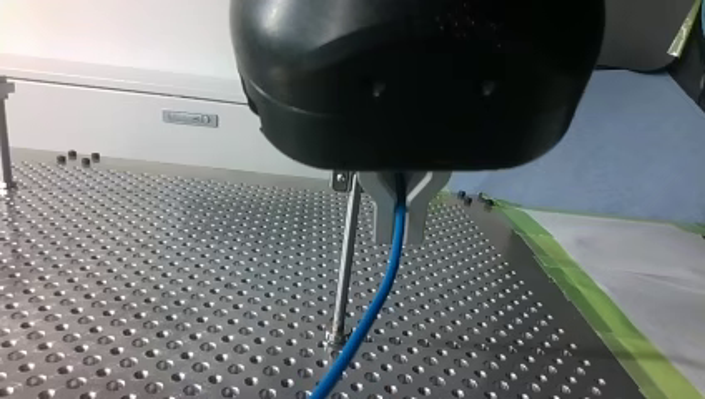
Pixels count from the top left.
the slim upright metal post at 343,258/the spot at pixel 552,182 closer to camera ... the slim upright metal post at 343,258
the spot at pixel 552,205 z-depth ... 869 mm
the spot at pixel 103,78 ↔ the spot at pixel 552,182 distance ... 946 mm
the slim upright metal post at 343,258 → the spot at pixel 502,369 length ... 127 mm
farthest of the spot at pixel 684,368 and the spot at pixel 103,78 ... the spot at pixel 103,78
